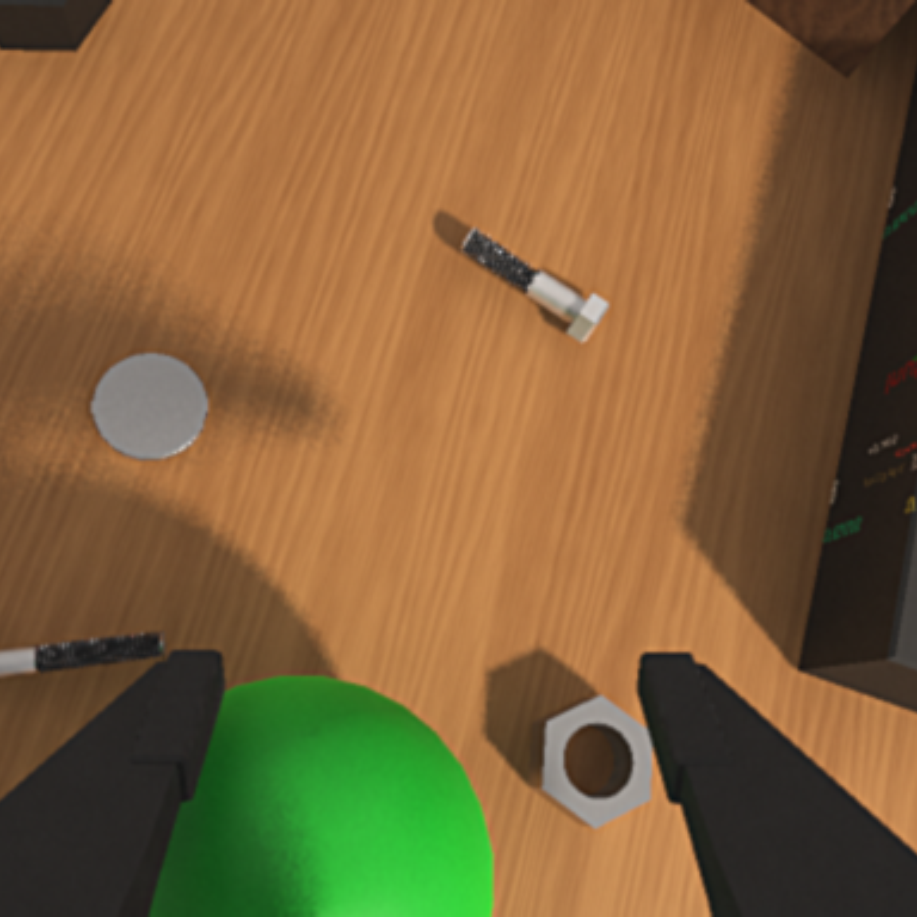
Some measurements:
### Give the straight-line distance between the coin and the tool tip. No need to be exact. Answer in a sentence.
It's 0.08 meters.

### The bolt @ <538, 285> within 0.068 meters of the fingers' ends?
no

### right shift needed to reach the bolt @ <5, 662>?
no

